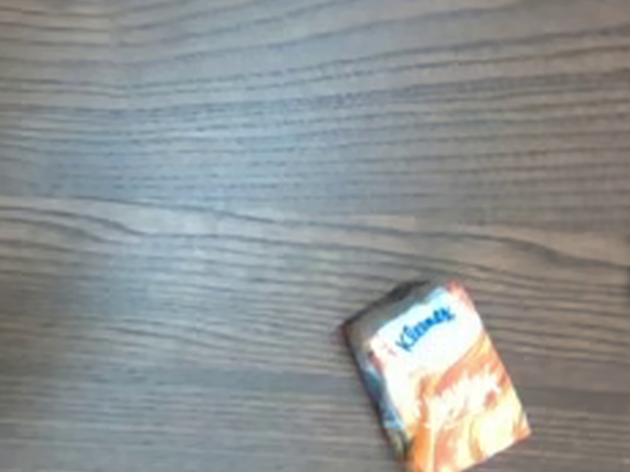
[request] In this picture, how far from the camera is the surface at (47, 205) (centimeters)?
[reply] 37.5 cm from the camera.
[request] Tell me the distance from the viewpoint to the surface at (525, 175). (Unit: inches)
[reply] 17.4 in.
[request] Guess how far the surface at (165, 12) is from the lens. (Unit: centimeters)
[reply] Somewhere near 38.9 cm.
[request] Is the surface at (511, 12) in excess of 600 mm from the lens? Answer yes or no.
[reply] no
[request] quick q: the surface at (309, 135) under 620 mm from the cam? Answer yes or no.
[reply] yes
